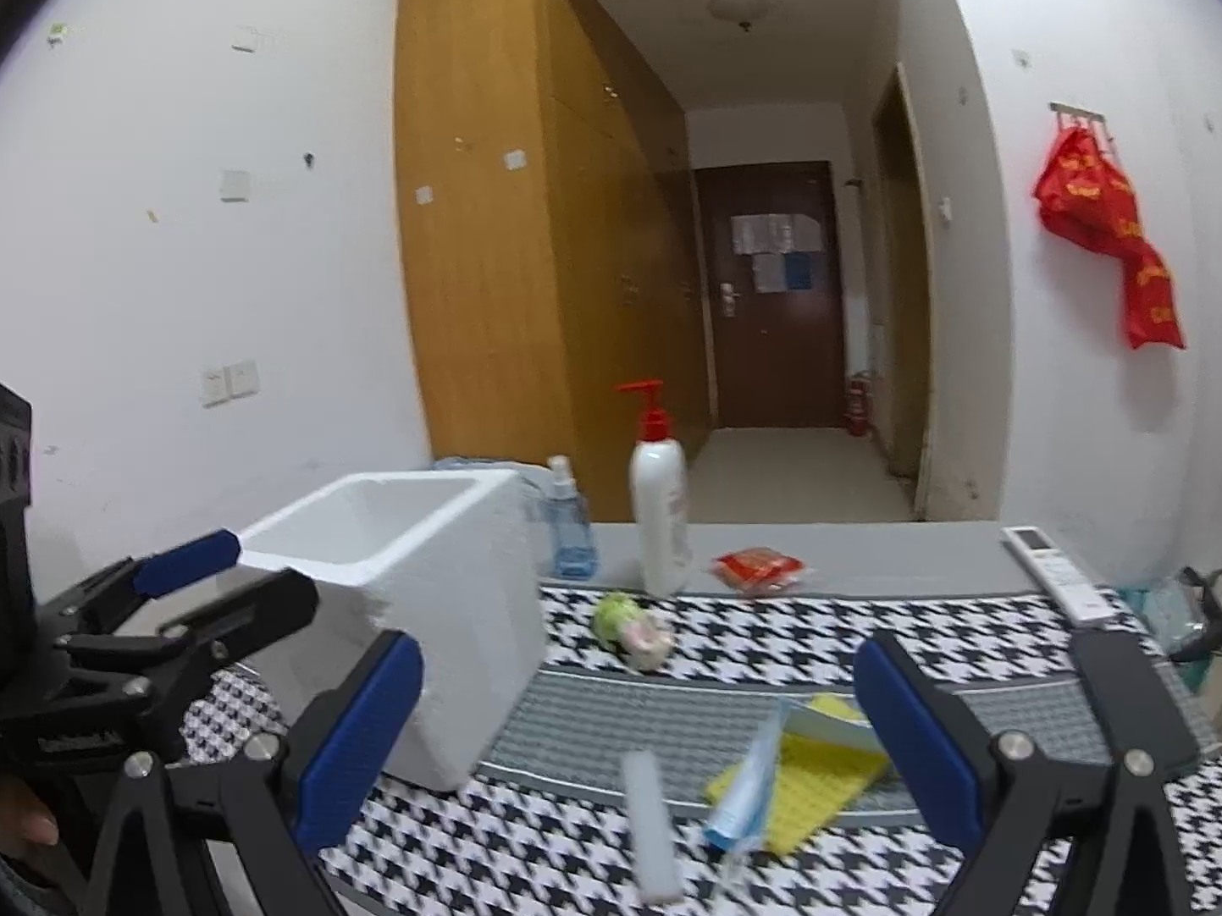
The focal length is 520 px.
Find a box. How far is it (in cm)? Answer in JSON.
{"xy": [434, 587], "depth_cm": 27.1}
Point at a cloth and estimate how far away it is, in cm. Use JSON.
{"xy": [815, 787], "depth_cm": 24.7}
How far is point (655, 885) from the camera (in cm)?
20.3
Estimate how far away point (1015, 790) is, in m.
0.05
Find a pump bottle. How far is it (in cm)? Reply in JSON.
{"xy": [660, 502], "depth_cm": 45.2}
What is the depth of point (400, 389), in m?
1.62
